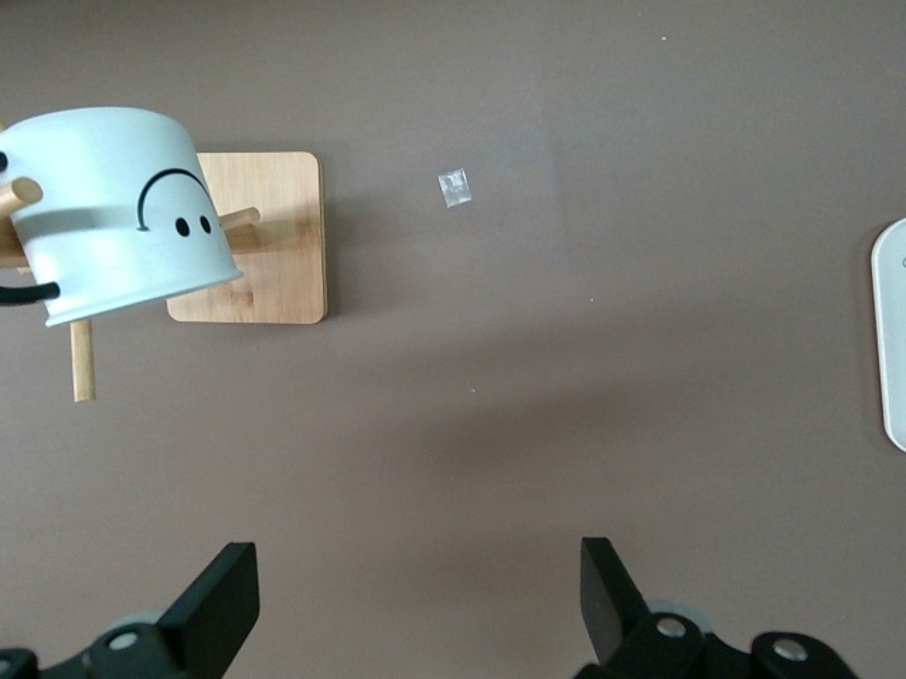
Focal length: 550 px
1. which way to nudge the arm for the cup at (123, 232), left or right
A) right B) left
B
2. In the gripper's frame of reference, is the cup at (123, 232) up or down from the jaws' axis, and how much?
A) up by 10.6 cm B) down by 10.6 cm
A
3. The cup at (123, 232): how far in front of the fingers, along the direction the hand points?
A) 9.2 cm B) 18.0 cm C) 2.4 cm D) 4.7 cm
A
